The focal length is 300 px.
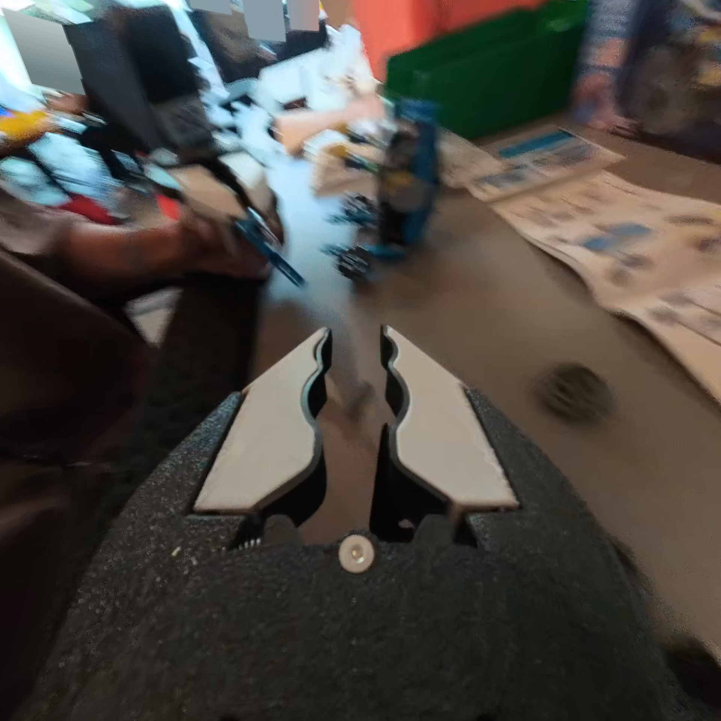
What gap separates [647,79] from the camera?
33.0 cm

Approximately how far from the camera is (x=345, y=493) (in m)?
0.196

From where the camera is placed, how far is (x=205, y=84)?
232.1 centimetres

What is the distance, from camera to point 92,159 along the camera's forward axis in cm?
341.3

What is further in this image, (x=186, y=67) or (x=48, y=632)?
(x=186, y=67)

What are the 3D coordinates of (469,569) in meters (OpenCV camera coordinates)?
(0.018, 0.034, 0.049)

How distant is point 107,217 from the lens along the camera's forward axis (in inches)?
99.77

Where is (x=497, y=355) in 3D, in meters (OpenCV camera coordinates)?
(0.106, -0.004, 0.233)

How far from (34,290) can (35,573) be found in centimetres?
23.6

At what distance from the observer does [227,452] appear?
7.4 centimetres

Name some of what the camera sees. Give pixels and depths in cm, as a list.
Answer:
- green bin [487, 74]: 40.3 cm
- table [487, 331]: 24.9 cm

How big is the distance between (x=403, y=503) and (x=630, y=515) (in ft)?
0.530

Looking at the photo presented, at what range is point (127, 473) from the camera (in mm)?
216

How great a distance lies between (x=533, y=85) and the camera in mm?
426

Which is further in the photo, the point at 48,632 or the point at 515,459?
the point at 48,632

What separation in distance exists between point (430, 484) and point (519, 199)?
1.282 feet

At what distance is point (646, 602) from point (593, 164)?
0.434 m
